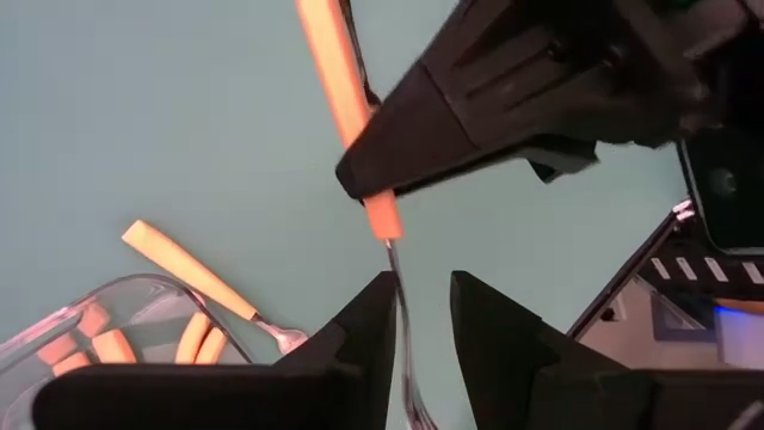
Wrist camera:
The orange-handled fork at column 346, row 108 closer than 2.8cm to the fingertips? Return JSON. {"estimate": false}
